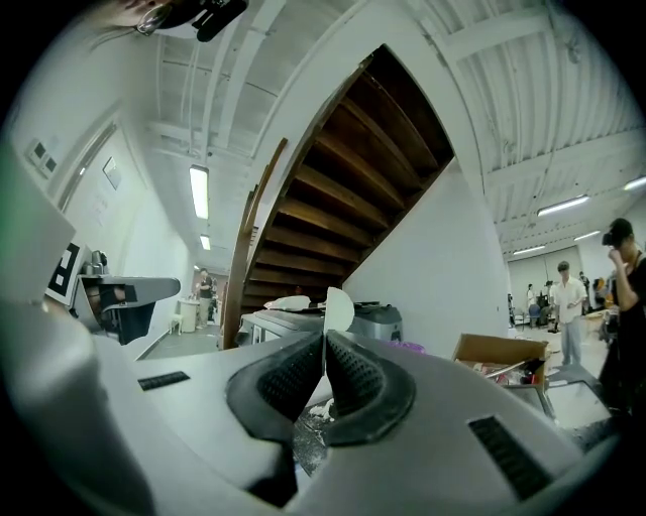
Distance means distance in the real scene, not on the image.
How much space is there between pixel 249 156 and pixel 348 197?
1010 millimetres

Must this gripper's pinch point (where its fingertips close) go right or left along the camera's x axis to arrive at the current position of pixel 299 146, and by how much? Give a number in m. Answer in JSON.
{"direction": "left", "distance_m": 0.162}

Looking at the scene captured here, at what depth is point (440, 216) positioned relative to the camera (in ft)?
4.146

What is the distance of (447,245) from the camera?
1.194 meters

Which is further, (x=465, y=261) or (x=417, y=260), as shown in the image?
(x=417, y=260)

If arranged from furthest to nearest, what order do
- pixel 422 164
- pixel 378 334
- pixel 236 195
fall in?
1. pixel 236 195
2. pixel 422 164
3. pixel 378 334

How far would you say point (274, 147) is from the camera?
1124 millimetres

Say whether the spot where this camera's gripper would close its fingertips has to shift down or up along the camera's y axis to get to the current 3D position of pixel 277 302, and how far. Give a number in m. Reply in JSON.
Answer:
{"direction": "down", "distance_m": 0.223}

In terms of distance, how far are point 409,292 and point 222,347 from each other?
78.53 inches

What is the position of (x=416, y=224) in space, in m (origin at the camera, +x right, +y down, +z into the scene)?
(0.956, -0.341, 1.441)

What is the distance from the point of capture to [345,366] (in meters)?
0.080

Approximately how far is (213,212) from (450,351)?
3908mm

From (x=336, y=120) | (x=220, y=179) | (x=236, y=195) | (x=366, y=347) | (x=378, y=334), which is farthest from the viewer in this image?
(x=236, y=195)

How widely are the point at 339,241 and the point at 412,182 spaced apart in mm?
973

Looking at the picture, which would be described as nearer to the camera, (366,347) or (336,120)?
(366,347)

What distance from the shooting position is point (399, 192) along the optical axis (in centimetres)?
143.5

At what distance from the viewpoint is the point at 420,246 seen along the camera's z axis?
1.386 meters

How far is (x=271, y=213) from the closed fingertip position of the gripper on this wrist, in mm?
1107

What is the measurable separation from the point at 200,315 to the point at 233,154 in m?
4.401

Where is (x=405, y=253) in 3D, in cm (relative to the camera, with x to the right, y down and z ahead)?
(84.4, -3.4, 149.6)

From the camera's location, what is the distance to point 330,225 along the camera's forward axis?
1373 mm

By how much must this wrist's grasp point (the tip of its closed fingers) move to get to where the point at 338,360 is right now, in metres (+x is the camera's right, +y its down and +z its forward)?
(0.016, 0.014, -0.019)

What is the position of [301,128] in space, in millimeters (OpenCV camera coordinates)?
(-183, -988, 960)

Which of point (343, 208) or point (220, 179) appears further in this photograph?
point (220, 179)

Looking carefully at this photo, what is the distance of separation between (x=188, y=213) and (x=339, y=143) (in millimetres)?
3229

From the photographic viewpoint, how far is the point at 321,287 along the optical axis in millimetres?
2066

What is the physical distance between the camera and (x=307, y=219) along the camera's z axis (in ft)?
4.020
